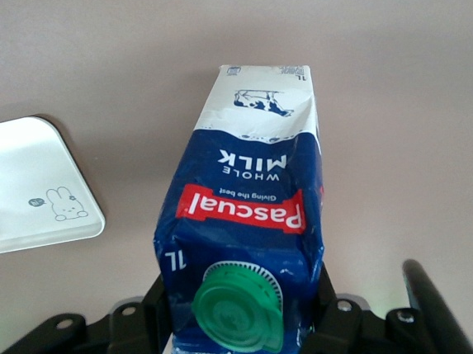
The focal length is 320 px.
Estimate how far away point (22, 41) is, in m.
0.41
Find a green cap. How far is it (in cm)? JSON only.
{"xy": [237, 312], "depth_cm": 11.2}
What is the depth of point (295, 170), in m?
0.15
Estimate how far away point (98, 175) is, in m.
0.50
